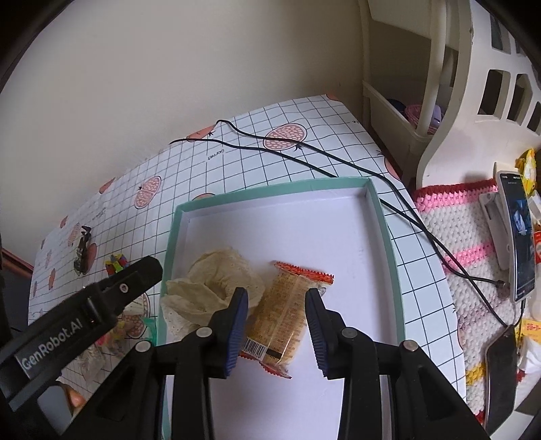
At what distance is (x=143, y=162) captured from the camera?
0.374m

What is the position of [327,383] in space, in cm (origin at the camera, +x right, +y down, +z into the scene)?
(4.9, 13.2, 15.2)

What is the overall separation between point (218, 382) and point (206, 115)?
1.520ft

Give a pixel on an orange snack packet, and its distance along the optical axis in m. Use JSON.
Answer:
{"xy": [284, 311], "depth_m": 0.164}

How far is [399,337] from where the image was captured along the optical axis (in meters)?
0.136

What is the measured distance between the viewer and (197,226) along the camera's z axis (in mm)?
255

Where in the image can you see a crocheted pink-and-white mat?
[473, 237]

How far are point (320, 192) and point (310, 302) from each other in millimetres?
150

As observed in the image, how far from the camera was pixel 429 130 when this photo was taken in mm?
213

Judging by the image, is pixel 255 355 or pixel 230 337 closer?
pixel 230 337

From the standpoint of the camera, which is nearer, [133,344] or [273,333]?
[273,333]

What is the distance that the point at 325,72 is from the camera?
12.47 inches

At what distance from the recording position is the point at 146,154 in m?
0.386

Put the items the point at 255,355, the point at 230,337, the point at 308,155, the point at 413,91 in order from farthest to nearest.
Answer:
the point at 413,91
the point at 308,155
the point at 255,355
the point at 230,337

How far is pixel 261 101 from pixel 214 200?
0.278 meters

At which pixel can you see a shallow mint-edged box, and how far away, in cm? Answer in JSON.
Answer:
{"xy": [360, 237], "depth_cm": 20.3}

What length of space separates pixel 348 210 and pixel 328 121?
6.99 inches

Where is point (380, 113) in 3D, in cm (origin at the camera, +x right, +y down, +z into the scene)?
(21.6, -25.3, 32.4)

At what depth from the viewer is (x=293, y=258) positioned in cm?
21.1

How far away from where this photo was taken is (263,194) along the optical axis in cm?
23.0
